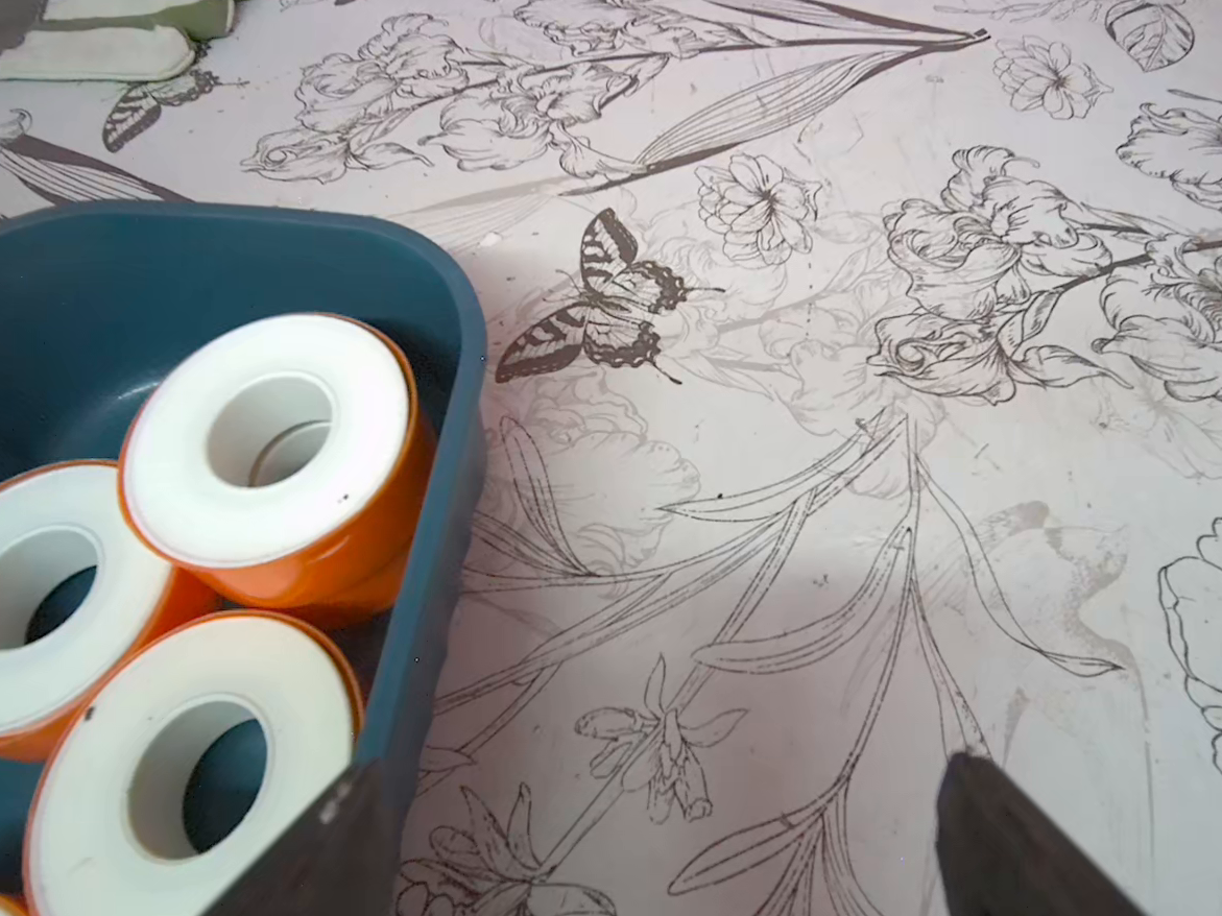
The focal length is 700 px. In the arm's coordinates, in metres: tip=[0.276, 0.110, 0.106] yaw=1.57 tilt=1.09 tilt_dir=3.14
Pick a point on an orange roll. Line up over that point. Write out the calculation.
Orange roll: pixel (260, 407)
Where the gripper would land: (666, 873)
Offset right in the picture ≈ -0.109 m
Offset up in the picture ≈ 0.094 m
Picture right, in the arm's axes = (cos(yaw), sin(yaw)) = (cos(1.57), sin(1.57)) = (0.001, 1.000)
Picture up, in the arm's axes = (-sin(yaw), cos(yaw)) = (-1.000, 0.001)
Move = offset right × picture right + offset up × picture up = -0.109 × (0.001, 1.000) + 0.094 × (-1.000, 0.001) = (-0.094, -0.109) m
New position = tip + move = (0.276, 0.110) + (-0.094, -0.109) = (0.182, 0.001) m
Length of the move = √((-0.094)² + (-0.109)²) = 0.144 m
Lined up to begin with (within 0.02 m)? 0.144 ≥ 0.02, so no
